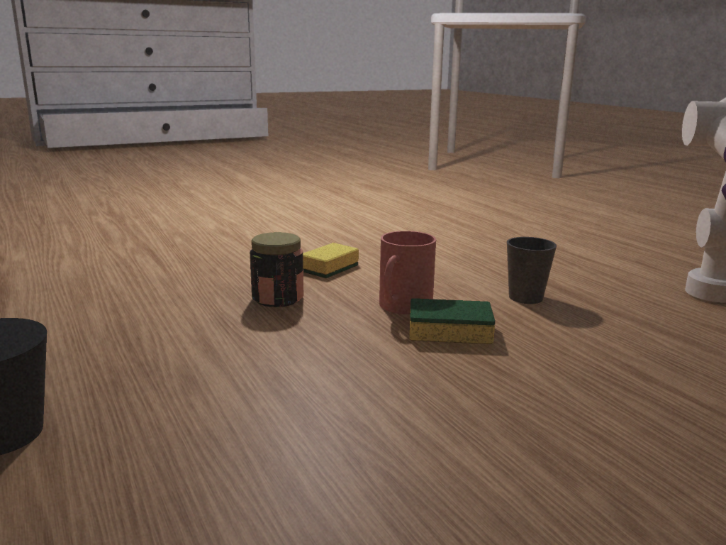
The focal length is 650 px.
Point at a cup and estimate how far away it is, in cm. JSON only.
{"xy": [529, 267], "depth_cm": 94.8}
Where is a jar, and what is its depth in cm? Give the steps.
Location: (276, 269)
Opposite edges: (276, 232), (276, 306)
Size in the image = 306 − 232 = 74 px
Physical size ≈ 11.1 cm
Depth = focal length × physical size / size in the image = 650 × 11.1 / 74 = 97.5 cm
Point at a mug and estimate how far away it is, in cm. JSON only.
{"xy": [405, 269], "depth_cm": 90.6}
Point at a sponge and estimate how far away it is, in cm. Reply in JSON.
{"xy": [330, 260], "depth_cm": 106.6}
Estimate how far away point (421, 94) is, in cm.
549.5
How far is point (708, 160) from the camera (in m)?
2.31
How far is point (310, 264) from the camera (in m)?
1.08
